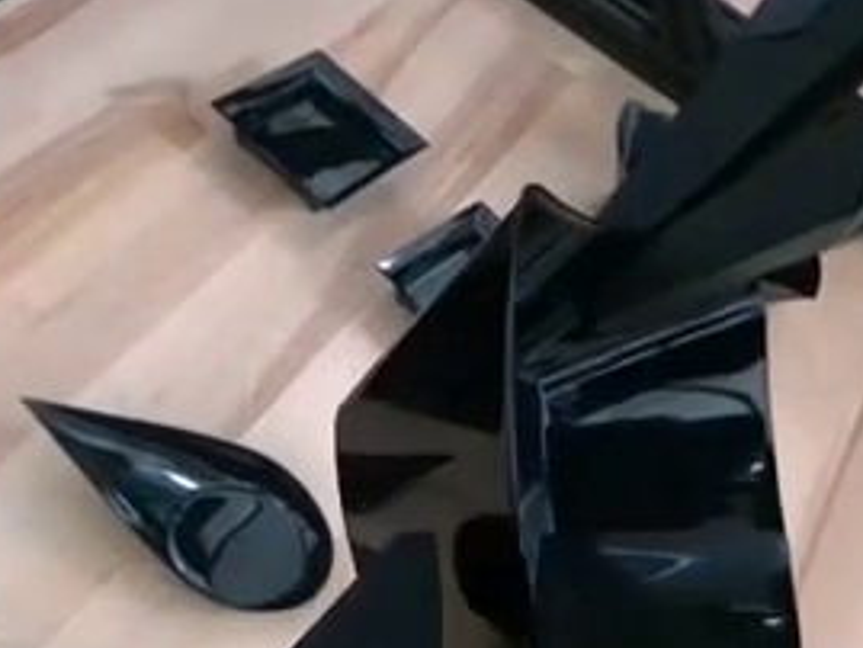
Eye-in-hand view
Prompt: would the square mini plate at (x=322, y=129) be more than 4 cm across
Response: yes

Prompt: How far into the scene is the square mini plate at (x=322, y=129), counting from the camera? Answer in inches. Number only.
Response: 15.9

